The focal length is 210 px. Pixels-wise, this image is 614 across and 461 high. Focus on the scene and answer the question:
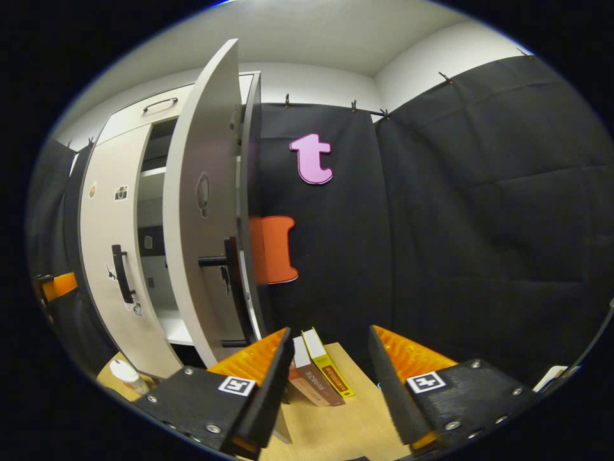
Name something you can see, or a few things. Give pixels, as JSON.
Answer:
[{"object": "desk", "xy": [352, 429]}]

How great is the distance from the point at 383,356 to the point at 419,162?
3.229ft

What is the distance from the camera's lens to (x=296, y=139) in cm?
87.6

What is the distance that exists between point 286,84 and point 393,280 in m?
1.581

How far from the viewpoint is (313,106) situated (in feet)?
3.006

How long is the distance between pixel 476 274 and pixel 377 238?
50.7cm

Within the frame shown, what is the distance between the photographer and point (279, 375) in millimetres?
87

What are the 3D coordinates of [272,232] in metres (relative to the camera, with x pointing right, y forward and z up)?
(-0.141, 0.818, -0.010)

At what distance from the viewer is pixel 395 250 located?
974 millimetres

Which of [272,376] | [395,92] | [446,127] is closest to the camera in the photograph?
[272,376]

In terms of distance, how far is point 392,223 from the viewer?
3.263 feet

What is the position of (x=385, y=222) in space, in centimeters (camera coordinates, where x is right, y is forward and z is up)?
(39.4, 97.0, 4.7)

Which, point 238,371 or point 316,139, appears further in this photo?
point 316,139

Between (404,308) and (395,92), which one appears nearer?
(404,308)

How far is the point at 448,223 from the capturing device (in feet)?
2.281

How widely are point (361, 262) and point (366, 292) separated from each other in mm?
174

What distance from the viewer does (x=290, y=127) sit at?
0.873 m

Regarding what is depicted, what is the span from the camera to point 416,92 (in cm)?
105.9
